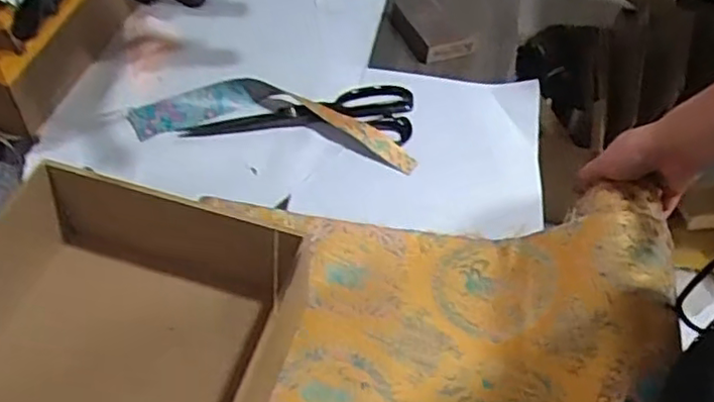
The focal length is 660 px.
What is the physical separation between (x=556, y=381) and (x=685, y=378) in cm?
10.8

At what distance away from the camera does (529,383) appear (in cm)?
48.9

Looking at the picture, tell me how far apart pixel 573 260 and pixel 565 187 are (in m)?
0.774

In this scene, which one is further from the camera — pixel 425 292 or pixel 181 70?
pixel 181 70

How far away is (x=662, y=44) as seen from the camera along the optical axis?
1.125 m

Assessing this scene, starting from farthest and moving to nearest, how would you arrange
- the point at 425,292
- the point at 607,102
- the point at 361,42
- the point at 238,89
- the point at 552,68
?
the point at 552,68, the point at 607,102, the point at 361,42, the point at 238,89, the point at 425,292

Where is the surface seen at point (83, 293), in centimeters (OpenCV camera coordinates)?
(-23.3, 7.9, 56.5)

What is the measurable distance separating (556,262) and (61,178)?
0.406 m

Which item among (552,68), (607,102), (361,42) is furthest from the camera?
(552,68)

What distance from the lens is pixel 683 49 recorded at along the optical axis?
46.31 inches

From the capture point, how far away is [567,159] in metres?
1.298

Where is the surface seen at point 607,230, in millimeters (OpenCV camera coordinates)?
(203, 24, 537)

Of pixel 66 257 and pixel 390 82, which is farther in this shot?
pixel 390 82

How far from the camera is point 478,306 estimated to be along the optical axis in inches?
21.81

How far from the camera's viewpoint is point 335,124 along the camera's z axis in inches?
25.85

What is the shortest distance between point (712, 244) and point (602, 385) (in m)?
1.141

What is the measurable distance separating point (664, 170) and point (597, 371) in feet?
0.658

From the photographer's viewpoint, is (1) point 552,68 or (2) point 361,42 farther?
(1) point 552,68

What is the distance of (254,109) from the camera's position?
681mm

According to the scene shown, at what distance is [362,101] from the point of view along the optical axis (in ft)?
2.287

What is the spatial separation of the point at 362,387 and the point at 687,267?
1154 mm

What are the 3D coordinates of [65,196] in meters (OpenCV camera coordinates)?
(-0.239, -0.004, 0.543)

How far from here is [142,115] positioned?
2.165 ft
